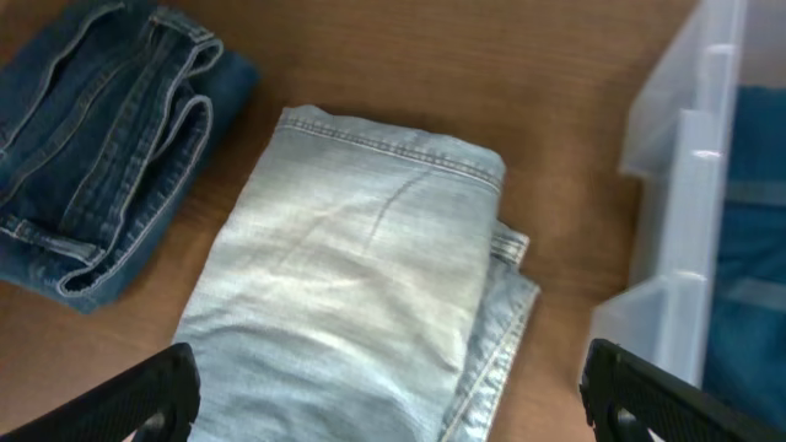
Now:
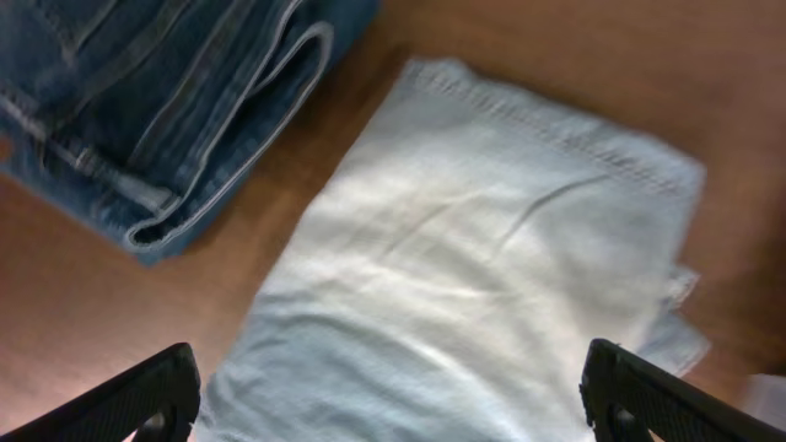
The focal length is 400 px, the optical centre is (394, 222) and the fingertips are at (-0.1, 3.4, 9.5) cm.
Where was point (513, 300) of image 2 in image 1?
[383, 282]
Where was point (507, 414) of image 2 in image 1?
[384, 374]
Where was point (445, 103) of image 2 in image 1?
[308, 137]
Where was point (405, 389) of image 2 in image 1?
[305, 371]
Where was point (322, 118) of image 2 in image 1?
[227, 169]
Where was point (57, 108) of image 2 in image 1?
out of view
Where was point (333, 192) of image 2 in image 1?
[234, 223]
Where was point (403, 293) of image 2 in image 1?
[297, 293]
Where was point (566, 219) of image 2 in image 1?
[410, 209]
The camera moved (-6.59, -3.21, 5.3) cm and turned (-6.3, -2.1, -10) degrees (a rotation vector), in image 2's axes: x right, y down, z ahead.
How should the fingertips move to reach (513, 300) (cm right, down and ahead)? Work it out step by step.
Match in image 1: (383, 282)
Lens distortion: small
Corrected for the turn = (383, 282) rotated by (6.3, 2.1, 10) degrees = (391, 236)
Disparity in x = 391 - 513 = -122 px
Pixels from centre = 391 - 394 = -3 px
Depth = (focal length * move right - pixels from centre * move ahead) / disparity = (400 * (-6.59) - (-3) * 5.3) / (-122) = (-2636 - (-15.9)) / (-122) = -2620.1 / (-122) = 21.5 cm
Right of the camera = (x - centre x) * depth / focal length = (513 - 394) * 21.5 / 400 = 6.4 cm
Down from the camera = (y - centre y) * depth / focal length = (300 - 222) * 21.5 / 400 = 4.2 cm
From the fingertips = (right, down, depth) - fingertips = (6.4, 4.2, 21.5) - (-0.1, 3.4, 9.5) = (6.5, 0.8, 12.0) cm
Would closing now pinch that exact spot? no
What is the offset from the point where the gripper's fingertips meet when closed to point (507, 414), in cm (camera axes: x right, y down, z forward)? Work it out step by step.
Match in image 1: (384, 374)
Lens distortion: small
Corrected for the turn = (384, 374) rotated by (6.3, 2.1, 10) degrees = (377, 323)
Disparity in x = 377 - 507 = -130 px
Pixels from centre = 377 - 394 = -17 px
Depth = (focal length * move right - pixels from centre * move ahead) / disparity = (400 * (-6.59) - (-17) * 5.3) / (-130) = (-2636 - (-90.1)) / (-130) = -2545.9 / (-130) = 19.6 cm
Right of the camera = (x - centre x) * depth / focal length = (507 - 394) * 19.6 / 400 = 5.5 cm
Down from the camera = (y - centre y) * depth / focal length = (414 - 222) * 19.6 / 400 = 9.4 cm
From the fingertips = (right, down, depth) - fingertips = (5.5, 9.4, 19.6) - (-0.1, 3.4, 9.5) = (5.6, 6.0, 10.1) cm
Would closing now pinch that exact spot? no
